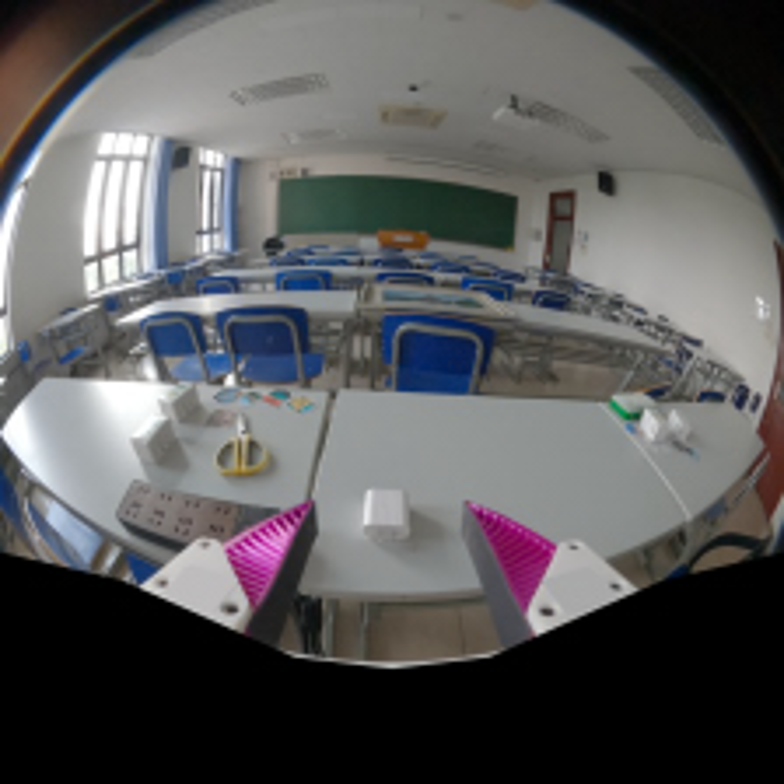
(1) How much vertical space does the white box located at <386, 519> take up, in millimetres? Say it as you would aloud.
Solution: Twenty-seven millimetres
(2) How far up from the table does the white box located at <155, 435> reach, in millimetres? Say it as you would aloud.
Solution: Forty-five millimetres
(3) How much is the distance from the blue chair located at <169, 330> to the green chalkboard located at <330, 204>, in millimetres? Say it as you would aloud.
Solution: Six thousand one hundred twelve millimetres
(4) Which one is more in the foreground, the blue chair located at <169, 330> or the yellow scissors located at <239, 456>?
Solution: The yellow scissors
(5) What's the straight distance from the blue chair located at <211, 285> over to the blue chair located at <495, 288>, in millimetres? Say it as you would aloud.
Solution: One thousand nine hundred ten millimetres
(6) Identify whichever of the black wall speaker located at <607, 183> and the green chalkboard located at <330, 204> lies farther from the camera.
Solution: The green chalkboard
